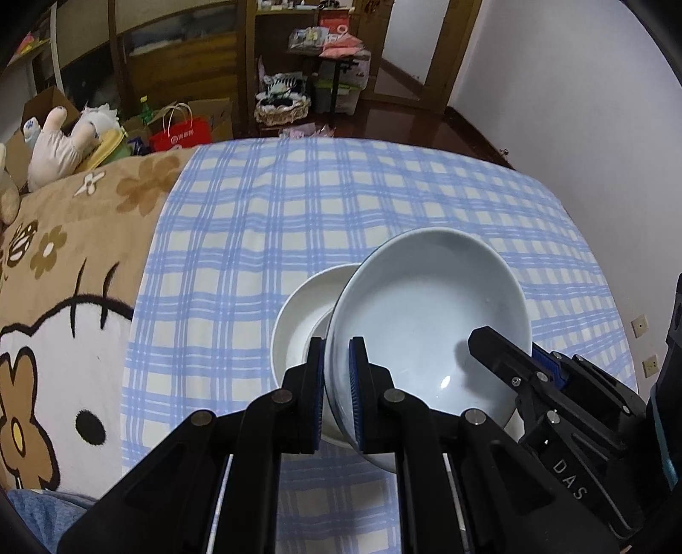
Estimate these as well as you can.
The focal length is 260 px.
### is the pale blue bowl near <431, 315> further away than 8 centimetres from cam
Yes

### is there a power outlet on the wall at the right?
Yes, there are outlets on the wall at the right.

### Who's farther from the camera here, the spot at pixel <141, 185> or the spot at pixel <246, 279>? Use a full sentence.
Of the spot at pixel <141, 185> and the spot at pixel <246, 279>, the more remote from the camera is the spot at pixel <141, 185>.

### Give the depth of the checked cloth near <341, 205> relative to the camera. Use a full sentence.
The checked cloth near <341, 205> has a depth from the camera of 34.6 centimetres.

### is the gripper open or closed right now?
partly open

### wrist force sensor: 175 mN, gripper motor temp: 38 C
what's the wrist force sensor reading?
175 mN

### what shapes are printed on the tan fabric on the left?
It has brown flowers and part of a white cartoon face.

